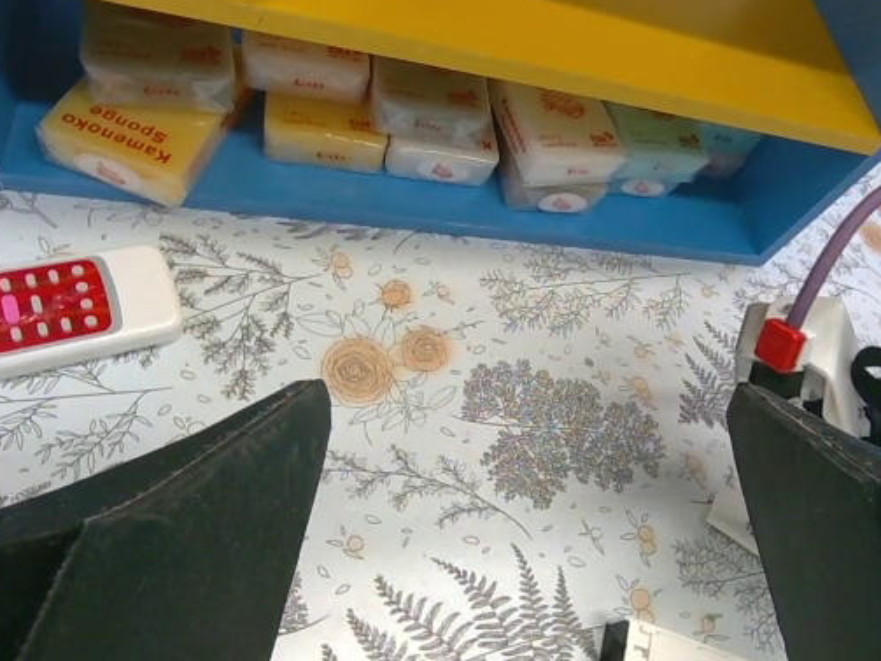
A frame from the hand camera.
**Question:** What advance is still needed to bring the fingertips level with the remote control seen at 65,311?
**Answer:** Something like 12.2 cm.

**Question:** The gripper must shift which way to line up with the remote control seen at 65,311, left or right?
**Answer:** Left, I think.

